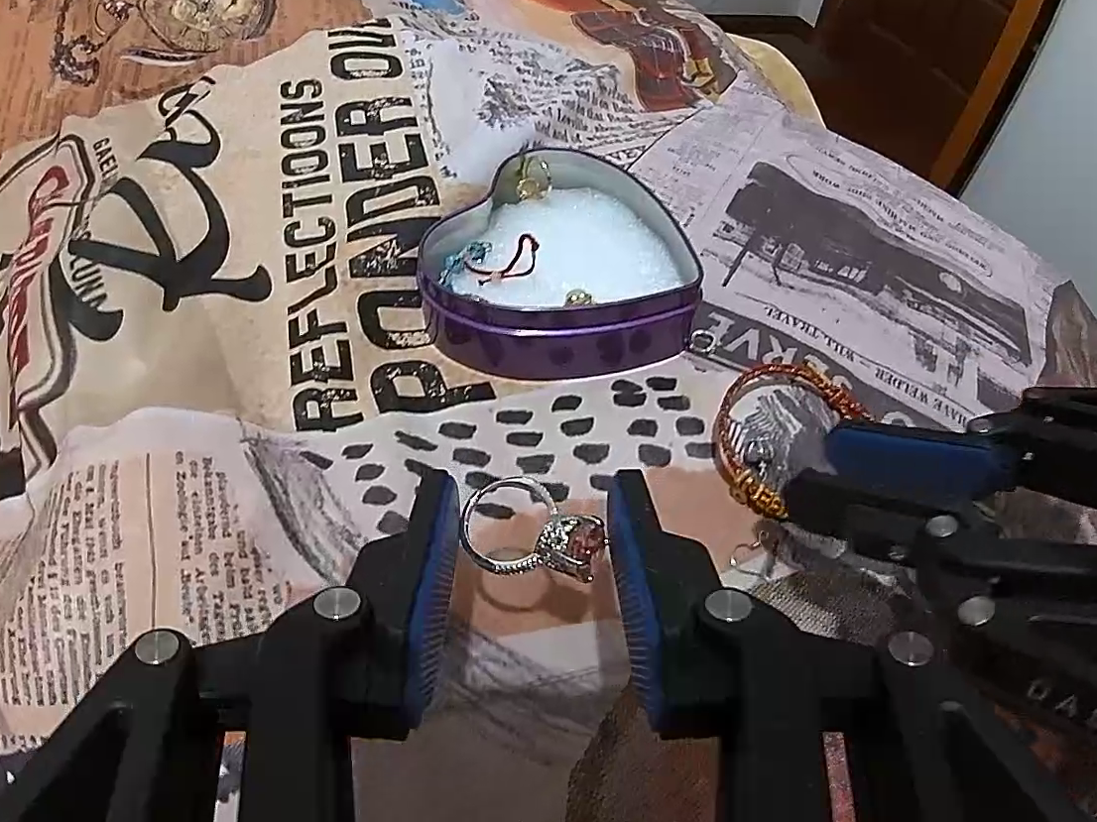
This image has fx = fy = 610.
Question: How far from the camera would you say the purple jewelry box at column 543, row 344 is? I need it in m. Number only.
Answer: 0.205

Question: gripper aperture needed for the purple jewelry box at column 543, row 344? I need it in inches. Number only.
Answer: 3.9

